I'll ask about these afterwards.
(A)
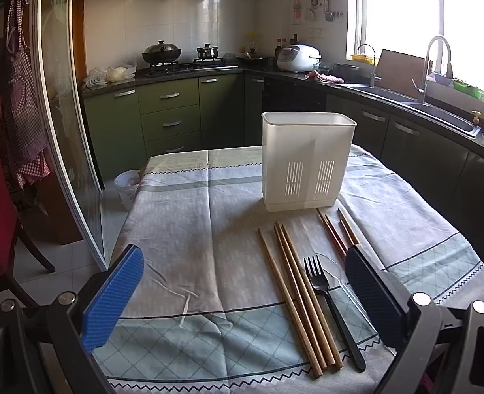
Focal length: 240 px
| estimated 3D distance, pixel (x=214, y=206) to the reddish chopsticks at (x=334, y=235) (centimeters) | 20.7 |
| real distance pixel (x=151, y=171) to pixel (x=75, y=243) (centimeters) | 114.8 |
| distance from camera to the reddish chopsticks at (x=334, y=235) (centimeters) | 35.7 |
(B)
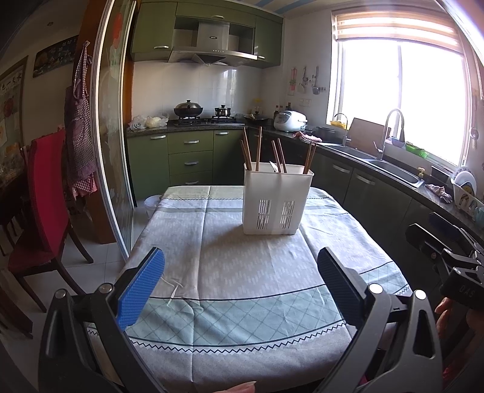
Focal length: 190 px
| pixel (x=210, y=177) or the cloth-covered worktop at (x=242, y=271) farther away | pixel (x=210, y=177) |
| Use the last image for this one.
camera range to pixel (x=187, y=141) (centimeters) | 170.4 |
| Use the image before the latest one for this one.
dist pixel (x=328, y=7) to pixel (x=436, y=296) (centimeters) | 203.6 |
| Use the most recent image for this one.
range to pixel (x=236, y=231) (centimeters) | 43.5 |
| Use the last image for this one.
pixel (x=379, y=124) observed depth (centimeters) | 111.7 |
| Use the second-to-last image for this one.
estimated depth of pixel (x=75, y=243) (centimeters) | 123.7 |
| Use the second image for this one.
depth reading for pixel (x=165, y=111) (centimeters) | 190.5 |
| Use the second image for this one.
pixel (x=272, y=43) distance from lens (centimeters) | 166.7 |
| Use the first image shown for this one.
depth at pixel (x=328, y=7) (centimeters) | 139.7 |
